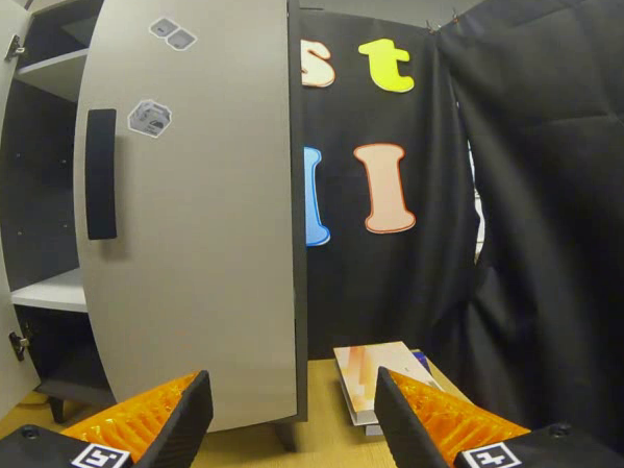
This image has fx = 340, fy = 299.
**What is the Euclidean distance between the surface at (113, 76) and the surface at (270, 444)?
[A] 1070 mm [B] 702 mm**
B

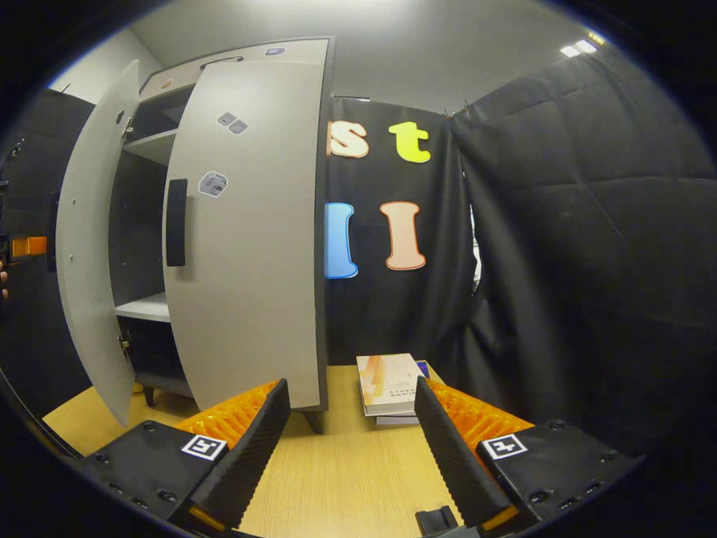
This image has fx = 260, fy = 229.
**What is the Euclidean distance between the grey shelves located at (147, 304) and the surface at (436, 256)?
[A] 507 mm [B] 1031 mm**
B

